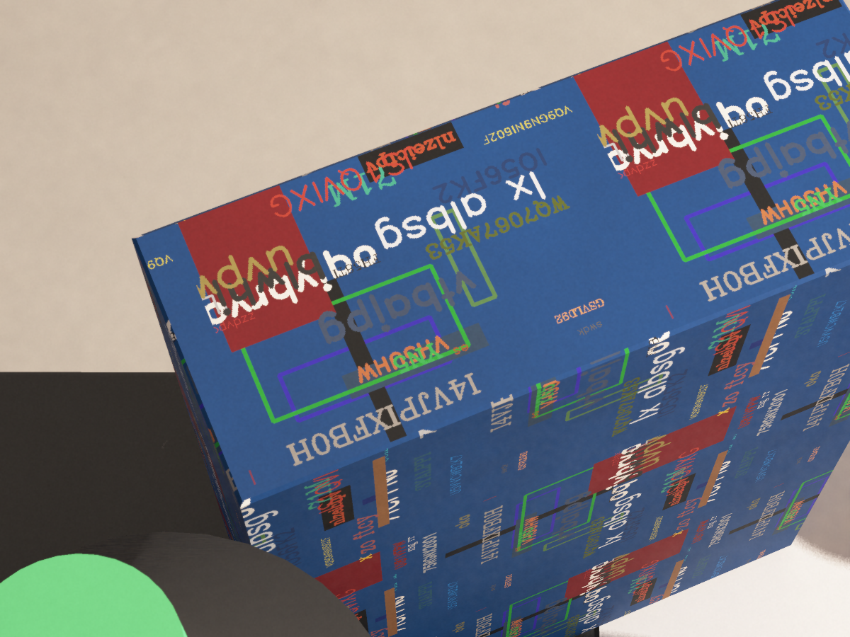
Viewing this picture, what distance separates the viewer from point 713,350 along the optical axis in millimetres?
381

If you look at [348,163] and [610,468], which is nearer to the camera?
[348,163]

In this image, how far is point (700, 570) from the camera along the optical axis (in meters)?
0.550

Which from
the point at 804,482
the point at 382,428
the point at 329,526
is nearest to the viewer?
the point at 382,428

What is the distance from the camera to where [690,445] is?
1.421ft

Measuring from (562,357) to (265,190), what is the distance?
6.9 cm

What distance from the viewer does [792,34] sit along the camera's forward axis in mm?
391

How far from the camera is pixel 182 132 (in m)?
1.722

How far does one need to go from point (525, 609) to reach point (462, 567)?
65 mm

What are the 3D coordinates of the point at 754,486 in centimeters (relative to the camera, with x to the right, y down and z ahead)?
(8.7, 4.4, 48.9)

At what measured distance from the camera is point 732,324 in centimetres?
37.1

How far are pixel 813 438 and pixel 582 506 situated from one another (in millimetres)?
70

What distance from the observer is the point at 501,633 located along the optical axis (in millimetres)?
516

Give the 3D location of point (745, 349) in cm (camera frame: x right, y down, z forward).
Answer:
(6.7, 0.7, 38.9)

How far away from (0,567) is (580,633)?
0.585 ft

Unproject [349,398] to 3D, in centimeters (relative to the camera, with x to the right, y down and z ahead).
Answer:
(-1.4, 1.5, 35.7)

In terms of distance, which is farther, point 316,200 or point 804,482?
point 804,482

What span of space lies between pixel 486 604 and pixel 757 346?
5.03 inches

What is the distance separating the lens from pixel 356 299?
14.39 inches

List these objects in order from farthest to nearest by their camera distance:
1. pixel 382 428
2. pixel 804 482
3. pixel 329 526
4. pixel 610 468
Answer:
pixel 804 482 > pixel 610 468 > pixel 329 526 > pixel 382 428

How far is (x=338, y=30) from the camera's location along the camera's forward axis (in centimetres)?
176.7

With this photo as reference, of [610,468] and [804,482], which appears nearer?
[610,468]

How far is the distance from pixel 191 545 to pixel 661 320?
0.104 meters
